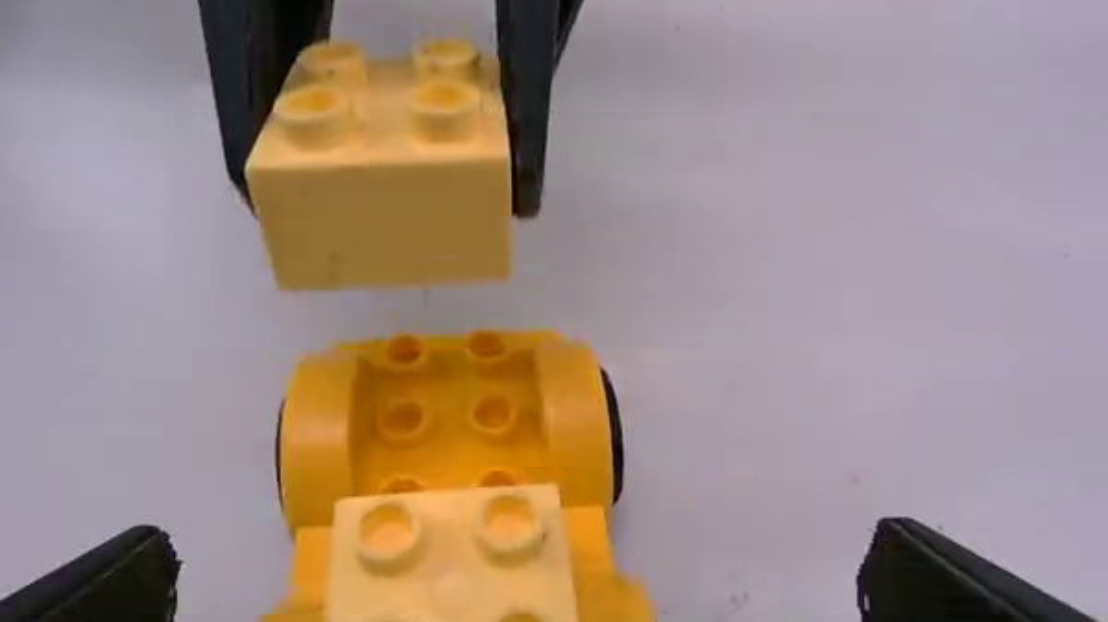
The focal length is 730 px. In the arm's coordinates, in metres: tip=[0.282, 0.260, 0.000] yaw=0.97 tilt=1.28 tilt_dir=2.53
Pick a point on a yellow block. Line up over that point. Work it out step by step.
Yellow block: pixel (388, 226)
Where the gripper would land: (524, 563)
Gap right in the image ≈ -0.018 m
Gap up in the image ≈ 0.026 m
Image right, in the arm's axes = (cos(yaw), sin(yaw)) = (cos(0.97), sin(0.97)) = (0.565, 0.825)
Image up, in the arm's axes = (-sin(yaw), cos(yaw)) = (-0.825, 0.565)
Move = gap right * image right + gap up * image up = -0.018 * (0.565, 0.825) + 0.026 * (-0.825, 0.565) = (-0.032, 0.000) m
New position = tip + move = (0.282, 0.260) + (-0.032, 0.000) = (0.250, 0.260) m
Length of the move = sqrt((-0.032)^2 + 0.000^2) = 0.032 m
Lined up already (within 0.02 m)? 0.032 >= 0.02, so no
